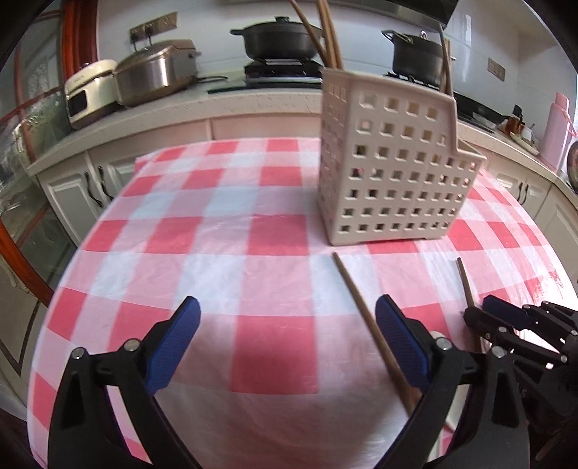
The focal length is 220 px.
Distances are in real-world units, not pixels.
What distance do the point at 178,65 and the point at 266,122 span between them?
456mm

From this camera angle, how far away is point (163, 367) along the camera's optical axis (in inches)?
2.61

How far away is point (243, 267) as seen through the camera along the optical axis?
0.19 meters

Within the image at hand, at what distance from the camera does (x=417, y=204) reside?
6.73 inches

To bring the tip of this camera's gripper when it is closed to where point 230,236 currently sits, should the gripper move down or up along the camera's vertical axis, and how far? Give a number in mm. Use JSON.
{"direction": "up", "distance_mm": 35}

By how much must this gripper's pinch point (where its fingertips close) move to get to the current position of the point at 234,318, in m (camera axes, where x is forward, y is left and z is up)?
(0.022, 0.039, -0.024)

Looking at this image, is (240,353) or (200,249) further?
(200,249)

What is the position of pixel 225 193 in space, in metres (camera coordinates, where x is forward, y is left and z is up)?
(0.267, 0.078, 0.054)

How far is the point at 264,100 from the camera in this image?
1.123ft

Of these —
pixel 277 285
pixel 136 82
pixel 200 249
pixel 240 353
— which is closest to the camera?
pixel 240 353

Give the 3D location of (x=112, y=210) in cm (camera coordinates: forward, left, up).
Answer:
(25.2, 26.0, 3.9)

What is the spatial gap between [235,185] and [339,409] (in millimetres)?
267

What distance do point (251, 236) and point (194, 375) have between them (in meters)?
0.14

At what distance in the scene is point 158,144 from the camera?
15.76 inches

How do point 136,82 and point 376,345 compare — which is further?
point 136,82

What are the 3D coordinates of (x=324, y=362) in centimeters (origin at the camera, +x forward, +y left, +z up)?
(13.0, -2.4, -8.2)

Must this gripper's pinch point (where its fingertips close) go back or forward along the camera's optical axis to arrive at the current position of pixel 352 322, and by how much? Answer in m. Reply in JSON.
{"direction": "forward", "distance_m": 0.019}

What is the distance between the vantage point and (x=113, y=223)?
0.23 metres

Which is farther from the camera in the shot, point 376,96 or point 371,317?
point 371,317

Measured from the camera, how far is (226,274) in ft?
0.59

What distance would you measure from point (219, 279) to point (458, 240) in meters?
0.27

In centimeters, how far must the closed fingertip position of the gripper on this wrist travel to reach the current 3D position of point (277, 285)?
4.4

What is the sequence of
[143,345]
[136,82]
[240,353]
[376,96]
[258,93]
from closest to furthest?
[143,345]
[376,96]
[240,353]
[258,93]
[136,82]

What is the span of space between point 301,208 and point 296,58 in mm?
511

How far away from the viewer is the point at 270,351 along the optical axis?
136 millimetres

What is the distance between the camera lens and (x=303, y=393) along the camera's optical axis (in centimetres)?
11.4

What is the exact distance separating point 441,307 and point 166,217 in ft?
0.99
